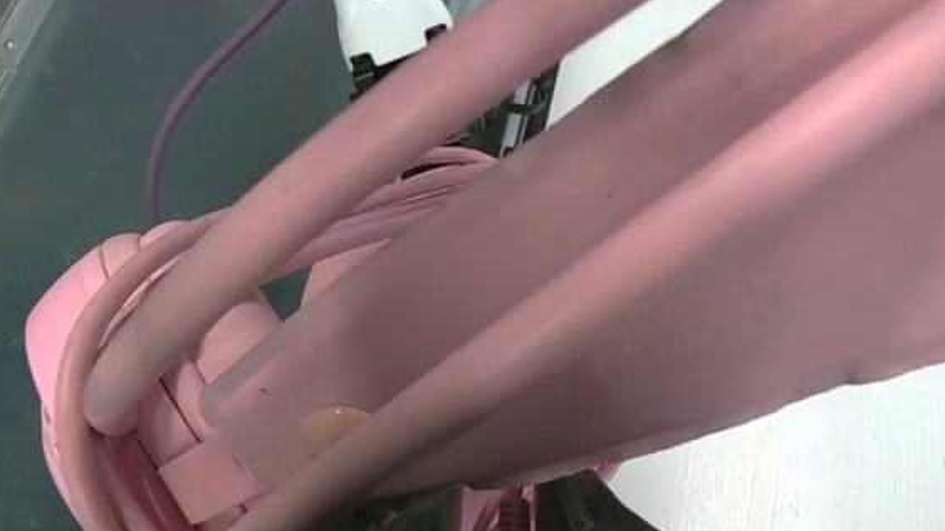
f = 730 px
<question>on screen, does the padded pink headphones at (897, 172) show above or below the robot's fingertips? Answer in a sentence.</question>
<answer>The padded pink headphones at (897, 172) appears above the robot's fingertips in the shot.</answer>
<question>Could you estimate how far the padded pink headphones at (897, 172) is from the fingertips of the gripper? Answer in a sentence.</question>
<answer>The padded pink headphones at (897, 172) lies roughly 4.0 inches from the fingertips.</answer>
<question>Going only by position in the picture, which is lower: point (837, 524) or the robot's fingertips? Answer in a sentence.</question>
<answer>In the picture, point (837, 524) appears lower than the robot's fingertips.</answer>
